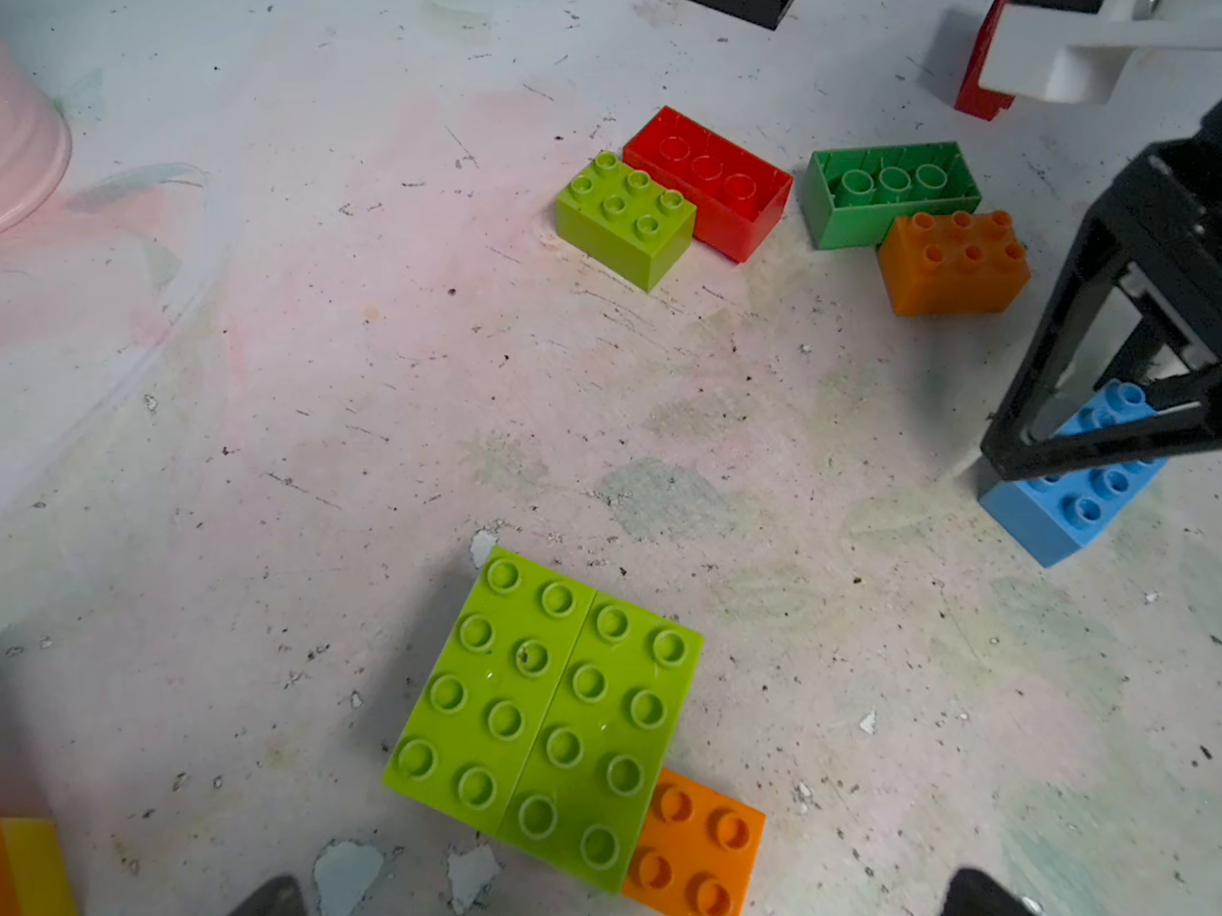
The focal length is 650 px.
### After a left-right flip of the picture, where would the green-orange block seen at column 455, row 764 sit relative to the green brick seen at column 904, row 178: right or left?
right

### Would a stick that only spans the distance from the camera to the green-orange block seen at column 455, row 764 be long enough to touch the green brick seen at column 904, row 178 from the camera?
no

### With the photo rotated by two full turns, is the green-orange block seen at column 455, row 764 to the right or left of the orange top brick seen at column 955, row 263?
left

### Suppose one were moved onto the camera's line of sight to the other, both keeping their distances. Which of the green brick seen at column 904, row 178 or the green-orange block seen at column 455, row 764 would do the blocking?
the green-orange block

